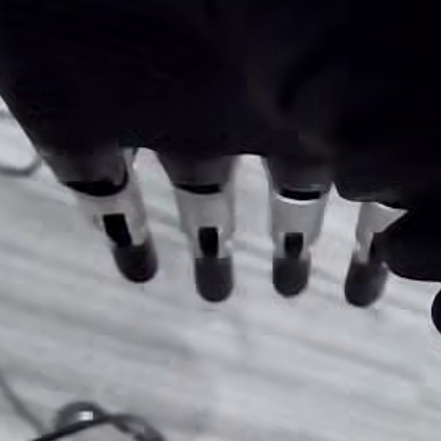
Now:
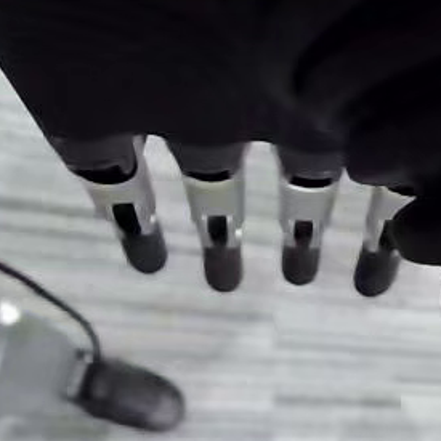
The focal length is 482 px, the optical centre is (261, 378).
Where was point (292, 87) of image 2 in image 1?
on the gripper
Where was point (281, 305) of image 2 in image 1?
[429, 368]
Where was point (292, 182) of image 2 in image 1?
on the gripper
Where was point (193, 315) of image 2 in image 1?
[357, 361]
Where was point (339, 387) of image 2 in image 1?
out of view
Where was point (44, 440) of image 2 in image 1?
out of view
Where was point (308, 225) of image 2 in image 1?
on the gripper
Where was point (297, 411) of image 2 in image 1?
out of view
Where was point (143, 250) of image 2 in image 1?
on the gripper
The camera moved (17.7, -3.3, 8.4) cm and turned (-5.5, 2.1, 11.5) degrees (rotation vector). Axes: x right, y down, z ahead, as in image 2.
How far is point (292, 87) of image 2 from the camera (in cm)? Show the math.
In image 1: it moves with the camera, so can't triangulate
Depth by eye ≈ 7.2 cm
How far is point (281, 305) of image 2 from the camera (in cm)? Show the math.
In image 1: (429, 368)
Lens distortion: small
With the camera's turn undone = (429, 368) rotated by (5.5, -2.1, -11.5) degrees = (401, 291)
Disparity in x = 401 − 281 = 120 px
Pixels from centre = 401 − 261 = 140 px
Depth = (focal length × move right − pixels from centre × move ahead) / disparity = (482 × 17.7 − 140 × 8.4) / 120 = (8531.4 − 1176) / 120 = 7355.4 / 120 = 61.3 cm
